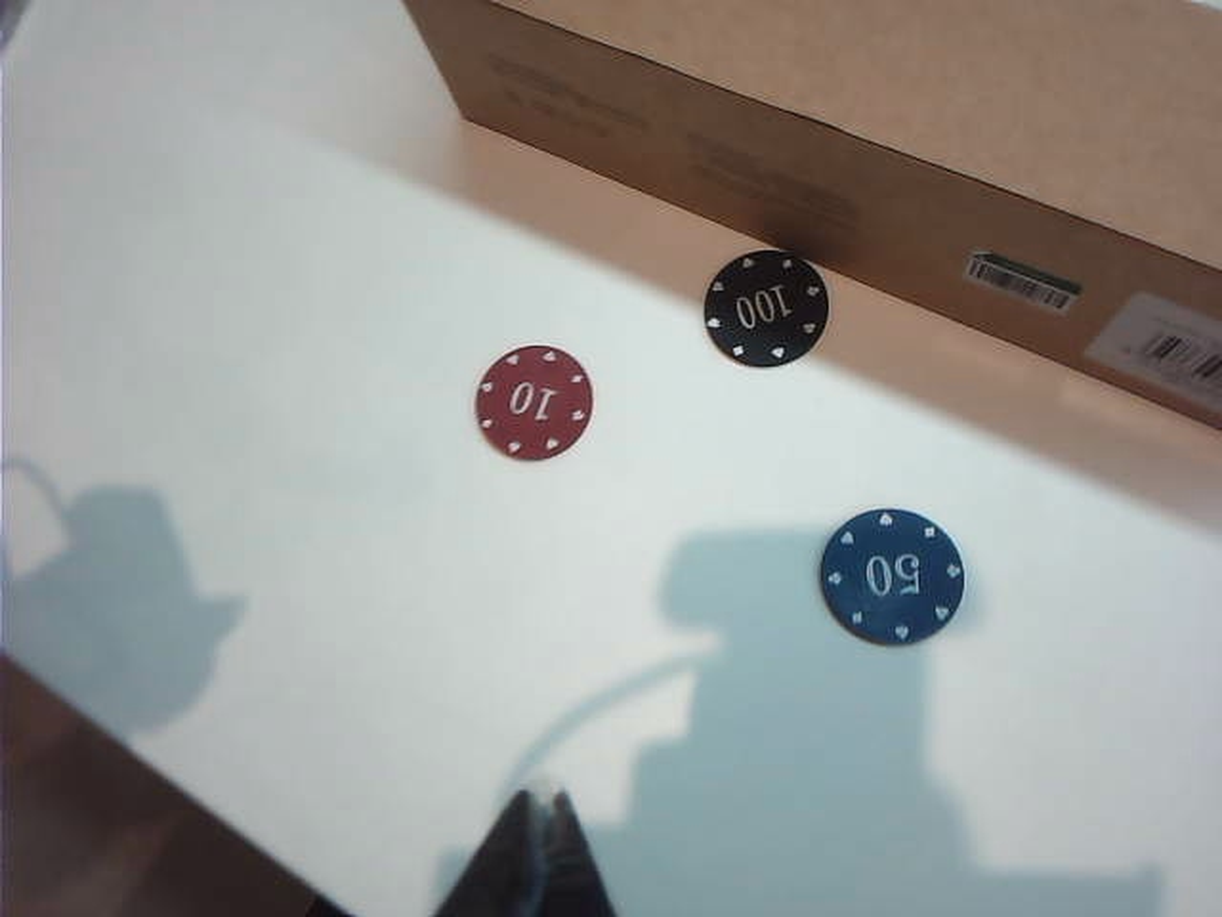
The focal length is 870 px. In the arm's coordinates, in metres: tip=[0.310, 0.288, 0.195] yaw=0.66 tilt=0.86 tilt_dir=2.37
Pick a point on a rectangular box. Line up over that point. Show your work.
Rectangular box: pixel (915, 151)
Where the gripper would land: (688, 752)
Error right in the image ≈ 0.062 m
Error up in the image ≈ 0.137 m
Image right, in the arm's axes = (cos(yaw), sin(yaw)) = (cos(0.66), sin(0.66)) = (0.790, 0.613)
Image up, in the arm's axes = (-sin(yaw), cos(yaw)) = (-0.613, 0.790)
Move = error right · image right + error up · image up = 0.062 · (0.790, 0.613) + 0.137 · (-0.613, 0.790) = (-0.035, 0.146) m
Target = tip + move = (0.310, 0.288) + (-0.035, 0.146) = (0.275, 0.434) m
Length of the move = √((-0.035)² + 0.146²) = 0.150 m
Lined up to begin with (within 0.02 m)? 0.150 ≥ 0.02, so no
